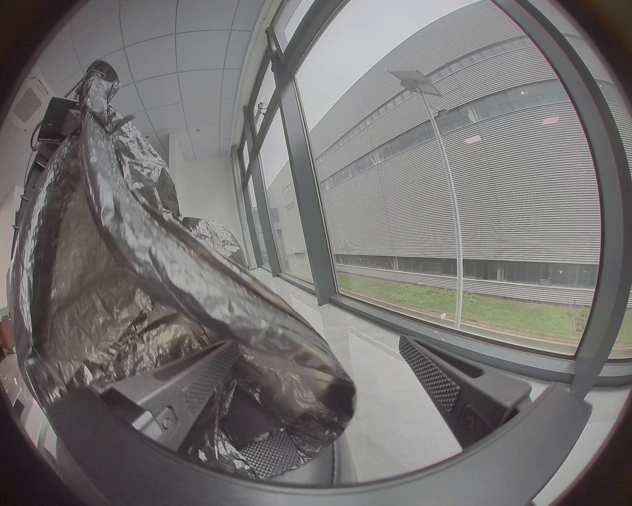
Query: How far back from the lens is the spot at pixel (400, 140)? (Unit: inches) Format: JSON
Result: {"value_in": 21.8}
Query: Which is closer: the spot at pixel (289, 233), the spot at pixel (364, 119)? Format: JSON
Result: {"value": "spot at pixel (364, 119)"}
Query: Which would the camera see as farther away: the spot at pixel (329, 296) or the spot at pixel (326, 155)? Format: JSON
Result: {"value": "spot at pixel (329, 296)"}
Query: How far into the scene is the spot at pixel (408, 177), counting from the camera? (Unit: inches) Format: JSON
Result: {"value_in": 22.6}
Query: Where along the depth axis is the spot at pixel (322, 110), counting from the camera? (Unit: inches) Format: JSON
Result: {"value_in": 35.5}
